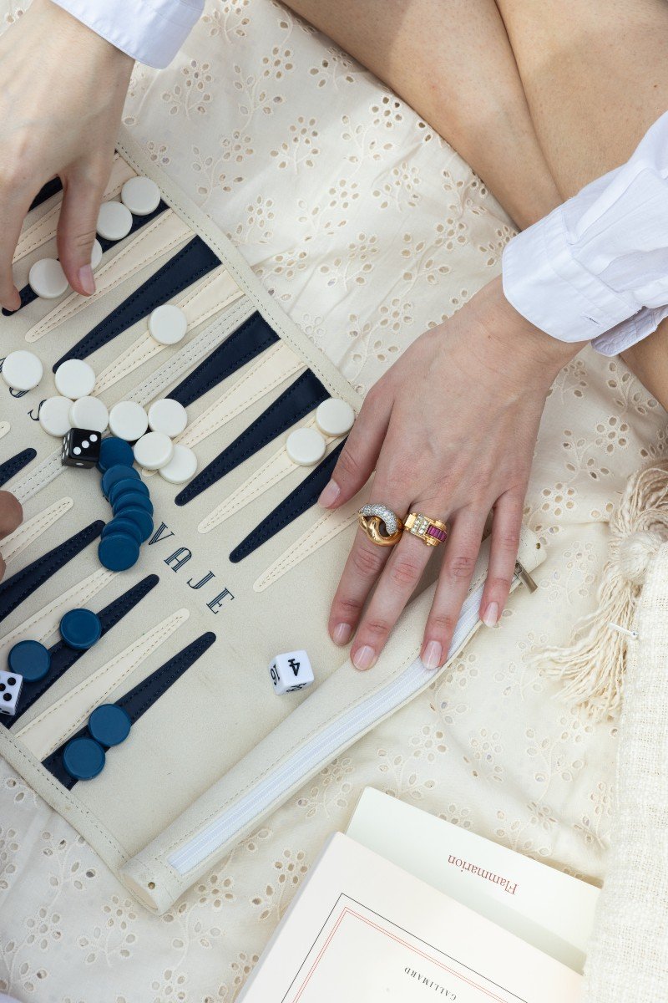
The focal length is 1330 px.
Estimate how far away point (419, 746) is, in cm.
63.1
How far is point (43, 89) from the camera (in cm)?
60.2
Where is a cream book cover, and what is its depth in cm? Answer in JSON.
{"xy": [481, 876], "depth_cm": 59.9}
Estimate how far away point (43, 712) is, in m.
0.608
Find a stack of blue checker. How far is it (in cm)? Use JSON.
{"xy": [123, 506], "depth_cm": 62.8}
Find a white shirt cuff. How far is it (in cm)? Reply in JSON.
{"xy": [559, 285], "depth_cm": 60.1}
